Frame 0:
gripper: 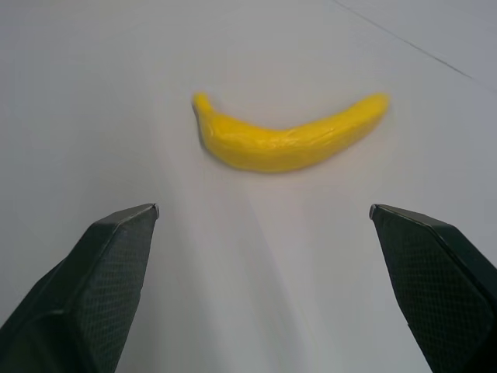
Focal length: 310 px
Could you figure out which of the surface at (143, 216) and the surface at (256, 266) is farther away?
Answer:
the surface at (256, 266)
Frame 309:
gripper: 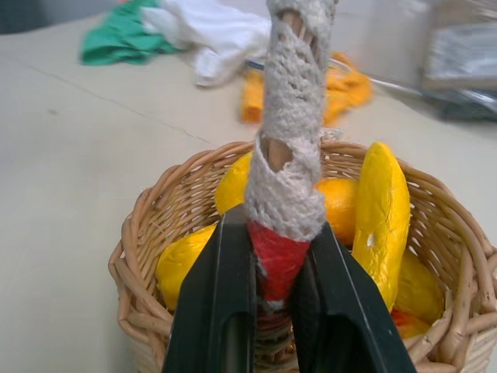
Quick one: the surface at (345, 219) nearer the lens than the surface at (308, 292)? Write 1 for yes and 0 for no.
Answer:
0
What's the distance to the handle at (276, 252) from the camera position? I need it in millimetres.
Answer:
64mm
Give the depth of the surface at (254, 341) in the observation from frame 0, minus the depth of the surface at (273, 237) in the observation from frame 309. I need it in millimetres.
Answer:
108mm
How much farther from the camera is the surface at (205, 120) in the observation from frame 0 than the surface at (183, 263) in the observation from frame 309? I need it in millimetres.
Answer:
42mm
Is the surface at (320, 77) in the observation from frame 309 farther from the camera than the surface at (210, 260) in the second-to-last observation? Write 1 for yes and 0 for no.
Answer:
0
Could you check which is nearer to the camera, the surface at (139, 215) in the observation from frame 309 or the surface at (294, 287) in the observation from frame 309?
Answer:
the surface at (294, 287) in the observation from frame 309
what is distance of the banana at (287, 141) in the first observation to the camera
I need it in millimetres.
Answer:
203mm
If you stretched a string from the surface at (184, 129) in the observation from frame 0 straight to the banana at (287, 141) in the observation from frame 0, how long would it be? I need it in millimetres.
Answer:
83mm
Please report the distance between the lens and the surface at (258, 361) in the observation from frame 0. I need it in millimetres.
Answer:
167mm
